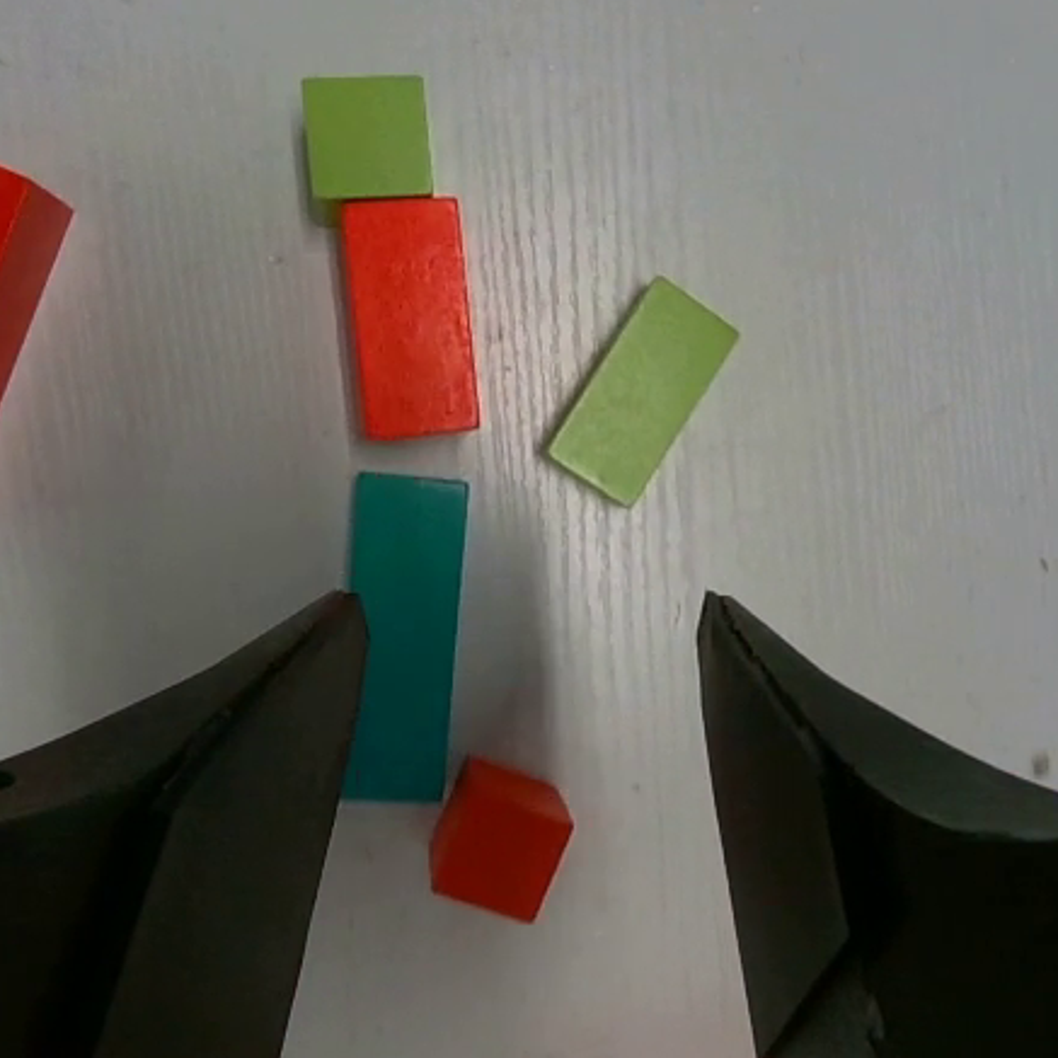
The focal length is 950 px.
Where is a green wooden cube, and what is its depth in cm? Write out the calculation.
Pixel: (366, 122)
Endpoints: (361, 78), (373, 196)
Span in pixels = √((373 - 361)² + (196 - 78)²) = 119 px
Physical span ≈ 2.4 cm
Depth = focal length × physical span / span in pixels = 950 × 2.4 / 119 = 19.2 cm
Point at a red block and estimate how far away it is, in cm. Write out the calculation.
Pixel: (405, 262)
Endpoints: (398, 199), (423, 435)
Span in pixels = √((423 - 398)² + (435 - 199)²) = 237 px
Physical span ≈ 5.0 cm
Depth = focal length × physical span / span in pixels = 950 × 5.0 / 237 = 20.0 cm
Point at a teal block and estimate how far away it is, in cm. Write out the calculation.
Pixel: (410, 521)
Endpoints: (388, 799), (412, 478)
Span in pixels = √((412 - 388)² + (799 - 478)²) = 322 px
Physical span ≈ 7.4 cm
Depth = focal length × physical span / span in pixels = 950 × 7.4 / 322 = 21.8 cm
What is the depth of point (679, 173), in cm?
23.2
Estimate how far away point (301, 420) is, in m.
0.222
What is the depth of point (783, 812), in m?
0.095
